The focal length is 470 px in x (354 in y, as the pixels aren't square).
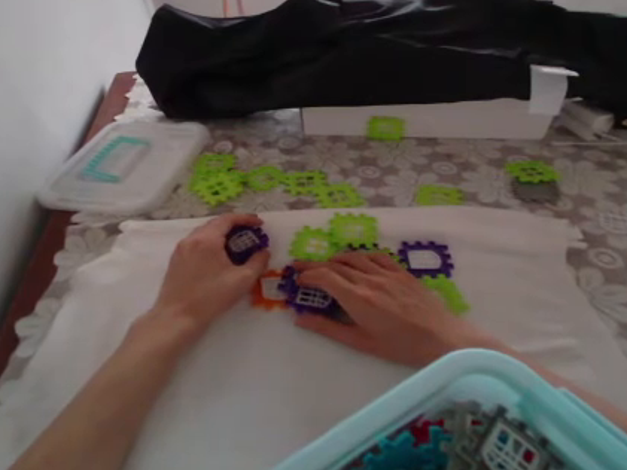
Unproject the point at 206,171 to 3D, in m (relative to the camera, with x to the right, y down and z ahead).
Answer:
(-0.149, -0.117, 0.643)

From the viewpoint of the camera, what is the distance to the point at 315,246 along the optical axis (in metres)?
0.537

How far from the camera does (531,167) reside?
63.2cm

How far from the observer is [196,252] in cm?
45.4

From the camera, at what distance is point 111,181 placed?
0.636 m

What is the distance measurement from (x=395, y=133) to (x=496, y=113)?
144mm

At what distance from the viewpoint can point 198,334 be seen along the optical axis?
17.33 inches

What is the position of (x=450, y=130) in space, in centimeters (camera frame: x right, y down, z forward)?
(20.1, -20.2, 68.1)

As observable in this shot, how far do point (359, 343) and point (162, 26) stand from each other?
24.01 inches

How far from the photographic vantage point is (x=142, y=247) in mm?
517

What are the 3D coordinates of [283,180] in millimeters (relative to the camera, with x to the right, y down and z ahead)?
(-40, -96, 624)

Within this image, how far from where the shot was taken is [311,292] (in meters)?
0.494

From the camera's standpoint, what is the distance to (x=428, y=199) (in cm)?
60.0

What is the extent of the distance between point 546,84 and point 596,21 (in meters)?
0.155

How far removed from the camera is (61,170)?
25.51 inches

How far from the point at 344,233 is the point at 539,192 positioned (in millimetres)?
260
